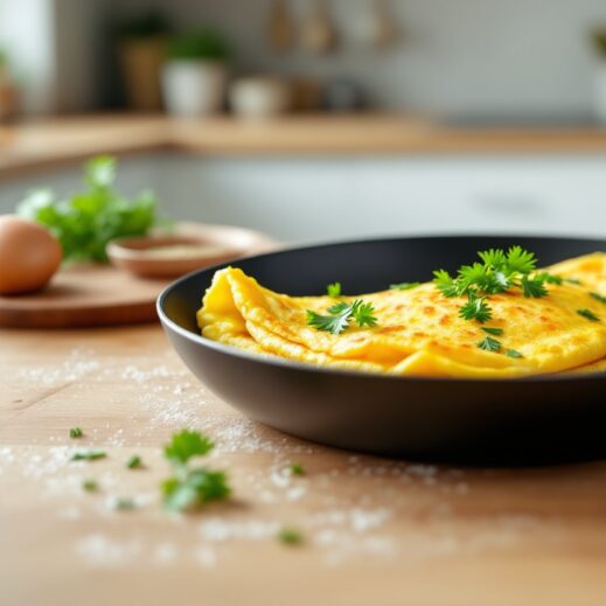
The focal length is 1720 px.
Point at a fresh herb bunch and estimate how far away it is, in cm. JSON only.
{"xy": [91, 213], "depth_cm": 105.1}
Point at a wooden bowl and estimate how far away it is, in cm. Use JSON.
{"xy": [185, 249], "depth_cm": 105.3}
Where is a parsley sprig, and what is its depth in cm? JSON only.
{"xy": [494, 283], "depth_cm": 78.3}
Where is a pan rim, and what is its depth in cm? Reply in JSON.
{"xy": [530, 378], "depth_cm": 64.2}
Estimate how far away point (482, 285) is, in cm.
78.2
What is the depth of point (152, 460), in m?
0.693
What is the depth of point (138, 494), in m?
0.664
